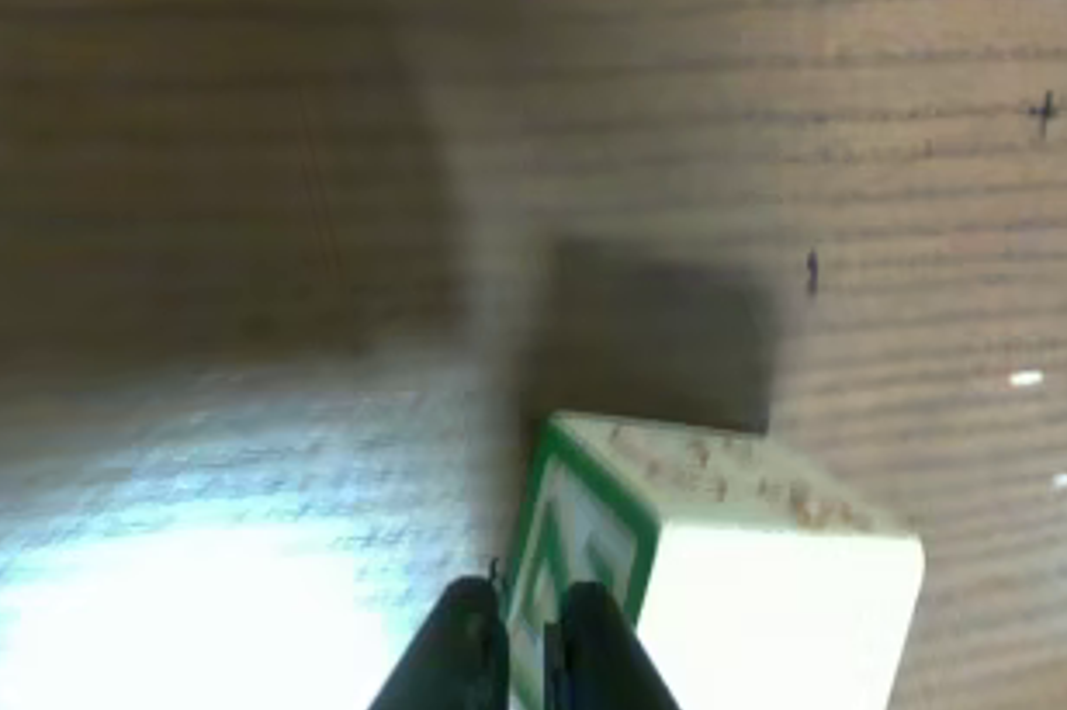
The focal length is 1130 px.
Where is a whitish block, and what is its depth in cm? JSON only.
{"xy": [753, 566], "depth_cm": 10.3}
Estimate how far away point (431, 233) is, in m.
0.118
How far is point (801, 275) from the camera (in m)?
0.135
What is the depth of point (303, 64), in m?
0.110
